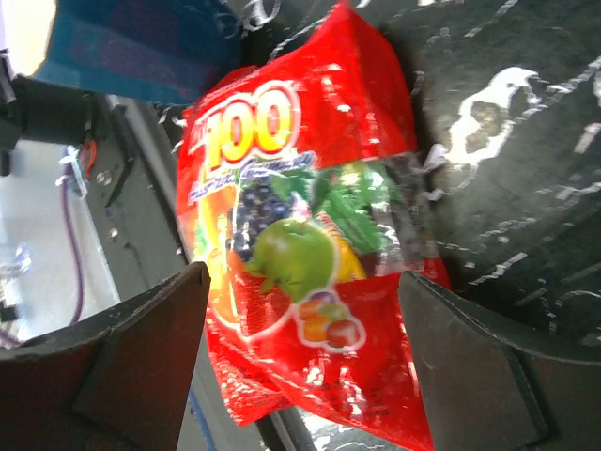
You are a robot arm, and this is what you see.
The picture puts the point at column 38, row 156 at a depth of 527 mm.
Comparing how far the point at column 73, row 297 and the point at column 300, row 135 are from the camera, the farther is the point at column 73, row 297.
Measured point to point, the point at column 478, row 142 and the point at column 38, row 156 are 596 mm apart.
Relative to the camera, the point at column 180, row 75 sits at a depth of 212 mm.
